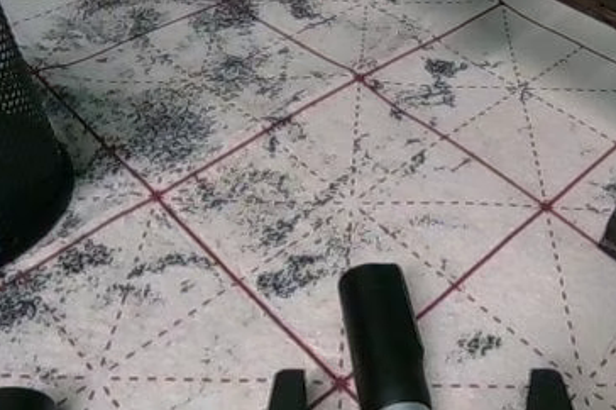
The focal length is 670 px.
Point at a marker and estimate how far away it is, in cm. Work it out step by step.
Location: (378, 314)
Endpoints: (361, 404), (429, 391)
Apparent span = √((429 - 361)² + (404 - 391)²) = 69 px
Real span ≈ 1.9 cm
Depth = focal length · real span / apparent span = 670 · 1.9 / 69 = 18.4 cm
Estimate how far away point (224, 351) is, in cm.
20.2
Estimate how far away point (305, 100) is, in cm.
28.6
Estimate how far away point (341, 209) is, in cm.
24.3
